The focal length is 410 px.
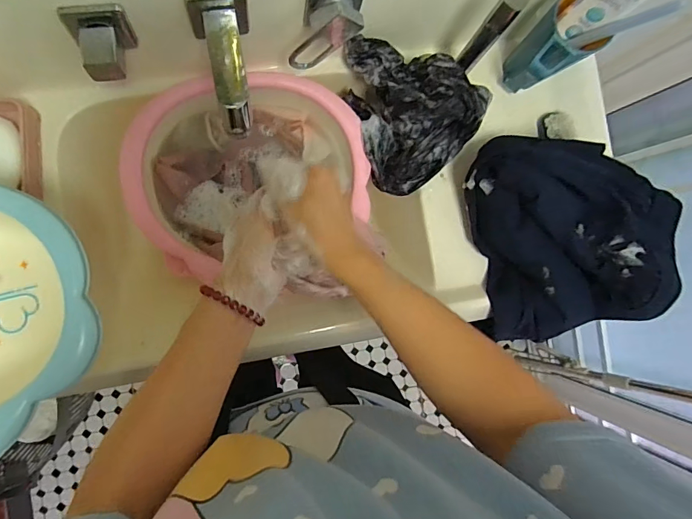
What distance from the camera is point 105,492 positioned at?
10.42 inches

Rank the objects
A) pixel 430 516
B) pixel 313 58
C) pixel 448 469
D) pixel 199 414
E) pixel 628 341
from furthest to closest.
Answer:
pixel 628 341 > pixel 313 58 > pixel 199 414 > pixel 448 469 > pixel 430 516

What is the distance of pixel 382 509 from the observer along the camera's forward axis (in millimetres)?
245

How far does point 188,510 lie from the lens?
25.9 centimetres

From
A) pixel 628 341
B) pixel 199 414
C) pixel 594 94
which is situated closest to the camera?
pixel 199 414

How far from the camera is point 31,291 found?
0.457 m

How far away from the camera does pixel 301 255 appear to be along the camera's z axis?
0.393 meters

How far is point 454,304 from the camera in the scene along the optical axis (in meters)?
0.578

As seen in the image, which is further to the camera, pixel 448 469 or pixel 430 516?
pixel 448 469

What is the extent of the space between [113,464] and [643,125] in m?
1.345

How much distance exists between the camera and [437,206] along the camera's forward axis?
1.871ft

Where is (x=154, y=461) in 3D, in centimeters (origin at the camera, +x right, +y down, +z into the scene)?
(-13.9, 14.6, 28.6)

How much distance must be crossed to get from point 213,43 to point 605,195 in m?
0.459

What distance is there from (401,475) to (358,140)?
15.88 inches

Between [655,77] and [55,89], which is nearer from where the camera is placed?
[55,89]

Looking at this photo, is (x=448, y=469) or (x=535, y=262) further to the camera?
(x=535, y=262)

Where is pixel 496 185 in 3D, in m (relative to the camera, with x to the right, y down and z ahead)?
(0.173, -0.087, 0.509)

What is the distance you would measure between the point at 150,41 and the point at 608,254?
601 millimetres

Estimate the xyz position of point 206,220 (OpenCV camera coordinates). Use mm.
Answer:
(-189, -53, 542)

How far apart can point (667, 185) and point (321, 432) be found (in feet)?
4.187

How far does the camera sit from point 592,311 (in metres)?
0.532

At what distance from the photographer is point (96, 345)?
411 millimetres

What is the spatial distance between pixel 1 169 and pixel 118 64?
0.609 ft
